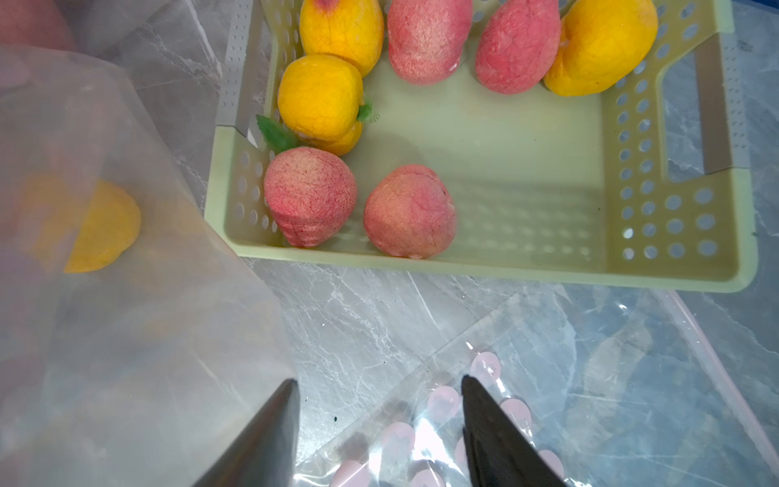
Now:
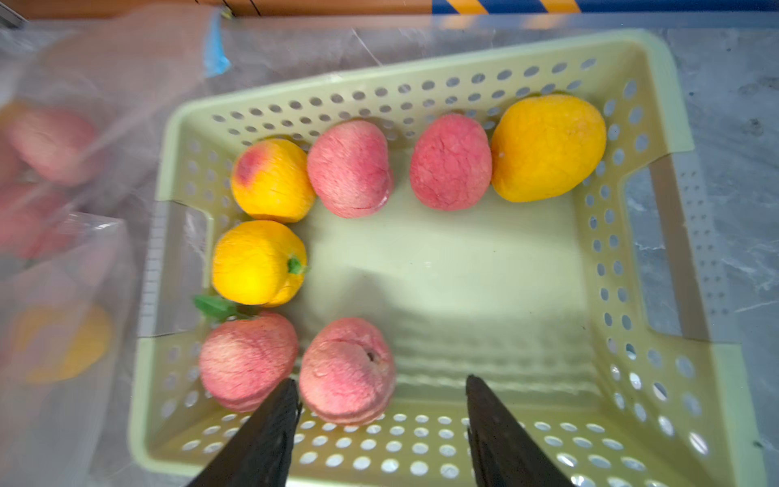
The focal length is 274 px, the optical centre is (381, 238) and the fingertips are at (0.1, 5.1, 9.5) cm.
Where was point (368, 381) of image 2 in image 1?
[446, 206]
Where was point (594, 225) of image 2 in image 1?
[623, 119]
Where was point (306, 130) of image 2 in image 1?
out of view
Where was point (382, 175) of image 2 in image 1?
[466, 31]
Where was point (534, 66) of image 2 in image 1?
out of view
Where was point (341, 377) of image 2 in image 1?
[427, 196]
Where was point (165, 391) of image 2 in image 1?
[238, 191]
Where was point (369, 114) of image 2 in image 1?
out of view
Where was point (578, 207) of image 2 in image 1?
[607, 111]
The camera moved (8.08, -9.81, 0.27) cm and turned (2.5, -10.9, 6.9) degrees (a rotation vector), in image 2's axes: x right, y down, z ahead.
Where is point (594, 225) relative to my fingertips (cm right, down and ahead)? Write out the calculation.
Same point in image 1: (623, 119)
Lens distortion: small
Corrected for the turn = (623, 119) rotated by (-2.5, 10.9, -6.9) degrees = (708, 72)
Disparity in y = 72 - 225 = -153 px
Pixels from centre = 72 - 238 = -166 px
Depth = (focal length * move down - pixels from centre * move ahead) / disparity = (274 * (-9.81) - (-166) * 0.27) / (-153) = (-2687.94 - (-44.82)) / (-153) = -2643.12 / (-153) = 17.3 cm
Right of the camera = (x - centre x) * depth / focal length = (594 - 381) * 17.3 / 274 = 13.4 cm
Down from the camera = (y - centre y) * depth / focal length = (225 - 238) * 17.3 / 274 = -0.8 cm
Offset = (right, down, depth) - fingertips = (13.4, -0.8, 17.3) - (0.1, 5.1, 9.5) = (13.3, -5.9, 7.8) cm
Would closing now pinch that exact spot? no
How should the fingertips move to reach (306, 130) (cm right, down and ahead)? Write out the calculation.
Same point in image 1: out of view, so can't triangulate
Depth: about 20.5 cm
Right of the camera: about -5.6 cm
Down from the camera: about -7.5 cm
Offset = (right, down, depth) - fingertips = (-5.6, -7.5, 20.5) - (0.1, 5.1, 9.5) = (-5.7, -12.6, 11.0) cm
Would closing now pinch that exact spot? no
